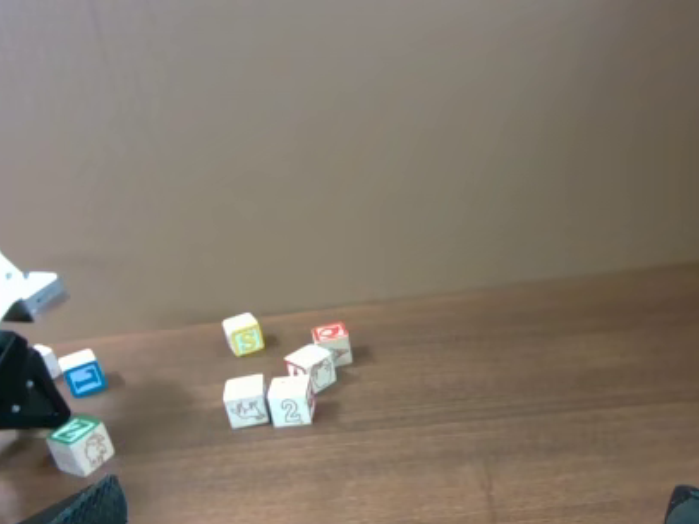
Q1. To push the neighbour cube seen at (81,447) away from the gripper, which side of it should your hand go on, right or left, as seen from the camera?
1. left
2. right
A1. 2

Q2. Which side of the pale cube seen at (291,396), left or right, should a spoon go if it must sit between the pale cube seen at (291,396) and the neighbour cube seen at (81,447) in the picture?
1. right
2. left
A2. 2

